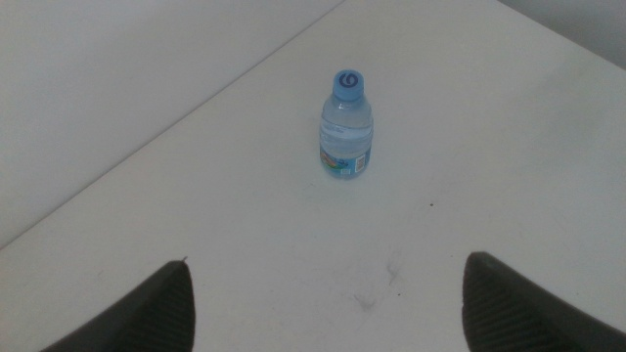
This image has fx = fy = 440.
The bottle seen at (x=346, y=126) — how wide is it in reality?
I'd say 2.3 inches.
I want to know how far the bottle seen at (x=346, y=126) is from the camera.
Roughly 19.2 inches from the viewpoint.
